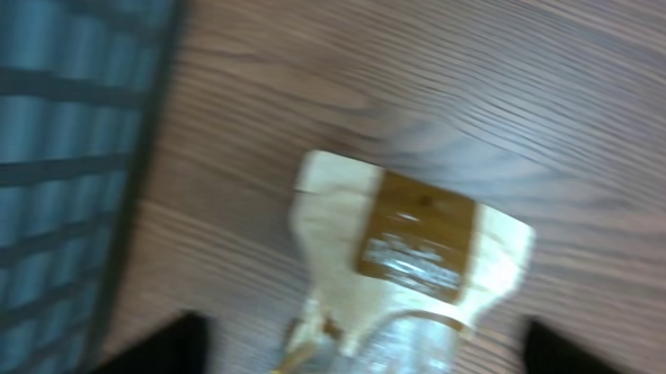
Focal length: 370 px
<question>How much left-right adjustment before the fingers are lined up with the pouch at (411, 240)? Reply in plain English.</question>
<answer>About 3.0 centimetres to the right, I think.</answer>
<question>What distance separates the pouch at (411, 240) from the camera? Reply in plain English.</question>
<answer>Approximately 21.3 centimetres.</answer>
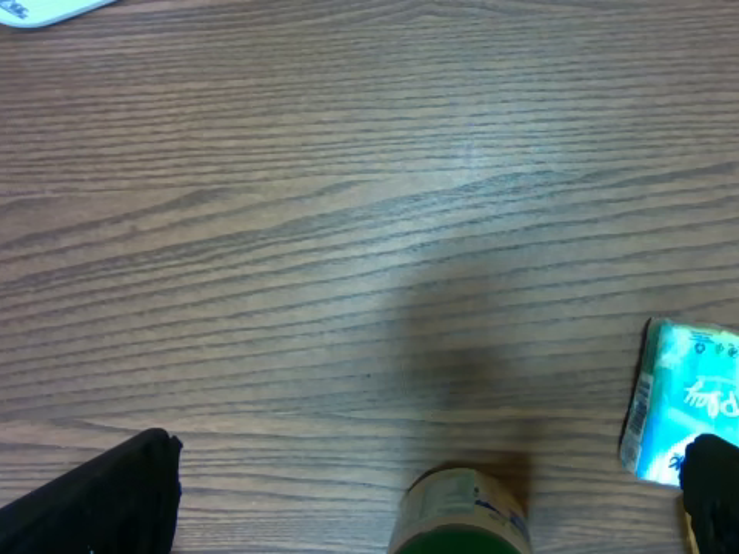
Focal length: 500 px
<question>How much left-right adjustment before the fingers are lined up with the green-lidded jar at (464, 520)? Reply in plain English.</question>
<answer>About 0.7 centimetres to the right, I think.</answer>
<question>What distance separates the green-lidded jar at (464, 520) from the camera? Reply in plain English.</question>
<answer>Approximately 19.4 centimetres.</answer>
